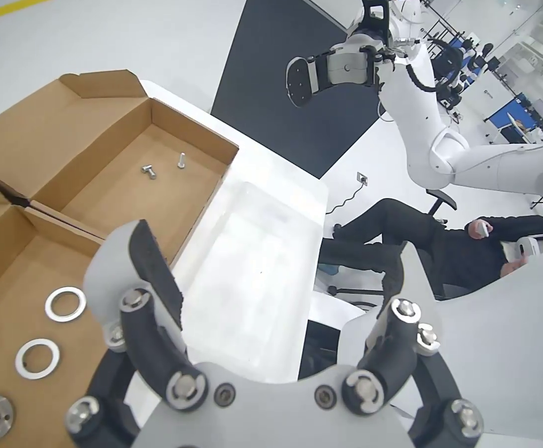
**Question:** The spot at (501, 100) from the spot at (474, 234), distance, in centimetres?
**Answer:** 672.1

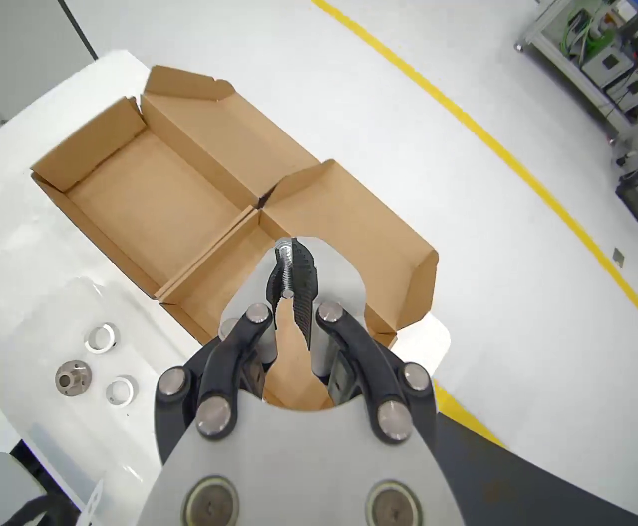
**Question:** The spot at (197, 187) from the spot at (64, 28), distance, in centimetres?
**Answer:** 68.8

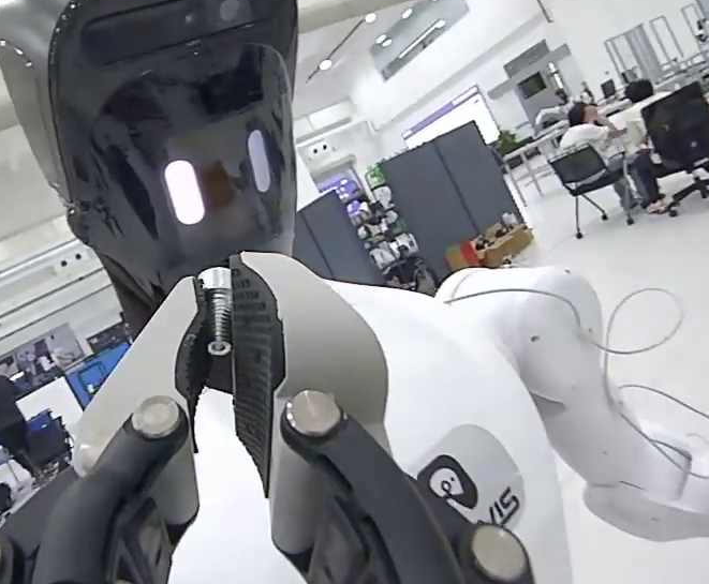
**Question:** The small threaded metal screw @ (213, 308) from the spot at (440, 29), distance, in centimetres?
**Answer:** 773.5

